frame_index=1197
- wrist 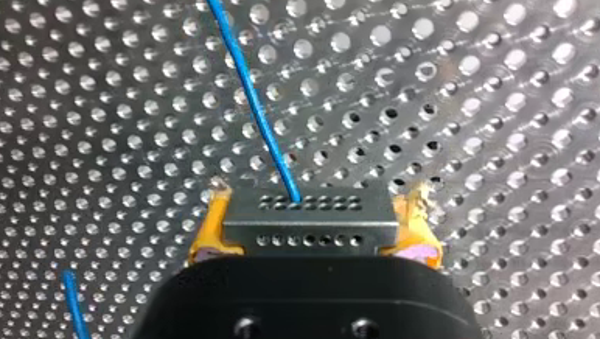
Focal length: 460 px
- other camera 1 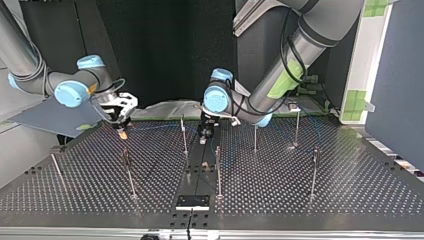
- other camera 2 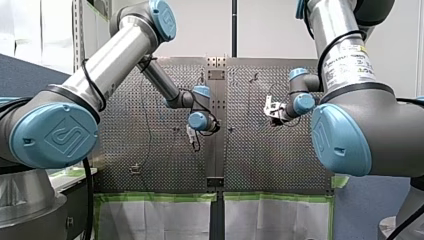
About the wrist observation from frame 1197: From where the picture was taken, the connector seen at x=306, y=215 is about 11.6 centimeters away.
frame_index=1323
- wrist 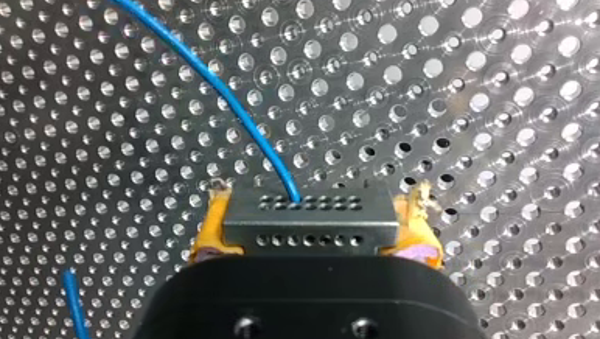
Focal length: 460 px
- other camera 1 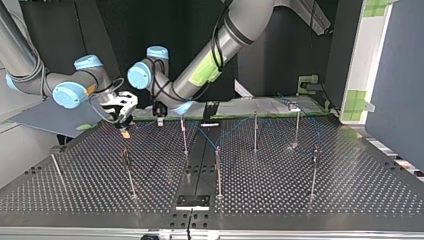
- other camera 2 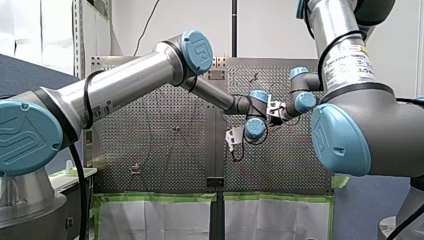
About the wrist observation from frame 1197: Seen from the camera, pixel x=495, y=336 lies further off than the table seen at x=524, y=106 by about 5.3 centimeters.
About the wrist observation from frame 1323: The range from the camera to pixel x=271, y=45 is 25.8 centimeters.
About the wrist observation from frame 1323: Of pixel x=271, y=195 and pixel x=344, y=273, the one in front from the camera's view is pixel x=344, y=273.
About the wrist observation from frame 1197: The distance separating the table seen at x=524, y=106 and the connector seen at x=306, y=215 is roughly 15.5 centimeters.
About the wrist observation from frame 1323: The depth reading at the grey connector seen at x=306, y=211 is 11.7 centimeters.
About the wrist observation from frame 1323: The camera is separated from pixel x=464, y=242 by 25.9 centimeters.
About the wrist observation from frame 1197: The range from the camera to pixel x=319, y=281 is 8.2 centimeters.
